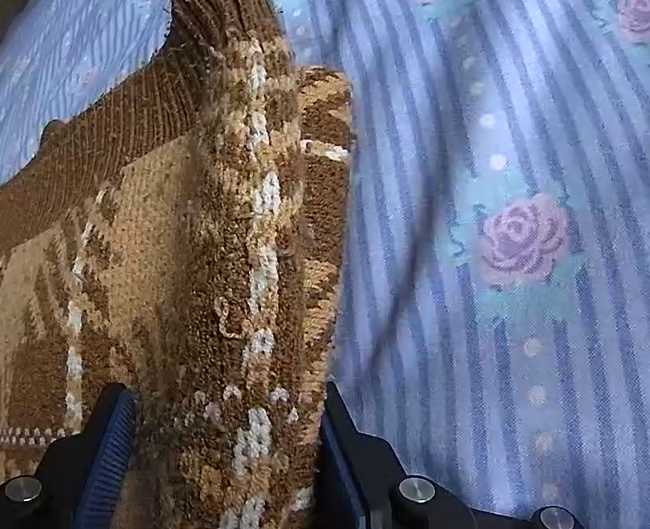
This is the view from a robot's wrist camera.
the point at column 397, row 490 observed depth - 0.074 m
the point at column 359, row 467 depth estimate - 0.078 m
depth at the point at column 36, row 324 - 0.136 m
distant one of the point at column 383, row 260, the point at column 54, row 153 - the point at column 54, row 153
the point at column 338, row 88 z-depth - 0.119 m
